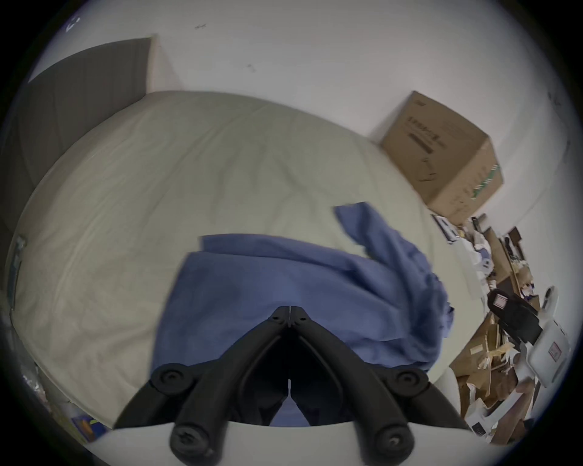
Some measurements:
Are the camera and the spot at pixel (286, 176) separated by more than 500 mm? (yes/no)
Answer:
no
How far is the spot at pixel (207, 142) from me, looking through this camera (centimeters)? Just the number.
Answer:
34.1
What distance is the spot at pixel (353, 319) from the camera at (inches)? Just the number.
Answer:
8.2
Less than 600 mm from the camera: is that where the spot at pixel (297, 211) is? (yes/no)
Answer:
yes
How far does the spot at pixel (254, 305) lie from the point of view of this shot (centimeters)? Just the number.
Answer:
17.9
